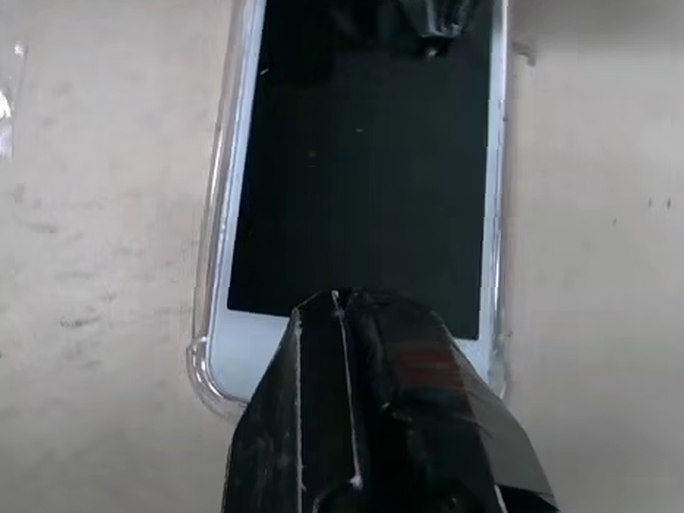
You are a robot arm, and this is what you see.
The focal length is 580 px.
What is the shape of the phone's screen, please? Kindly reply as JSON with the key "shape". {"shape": "rectangle"}
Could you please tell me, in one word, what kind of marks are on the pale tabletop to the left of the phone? Smudges
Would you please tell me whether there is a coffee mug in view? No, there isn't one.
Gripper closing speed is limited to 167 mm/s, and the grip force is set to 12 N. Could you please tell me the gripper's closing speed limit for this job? 167 mm/s
How far is the white smartphone @ (x=362, y=161) from point (x=366, y=56)? Measure in cm. Roughly is fine. Approximately 2 cm
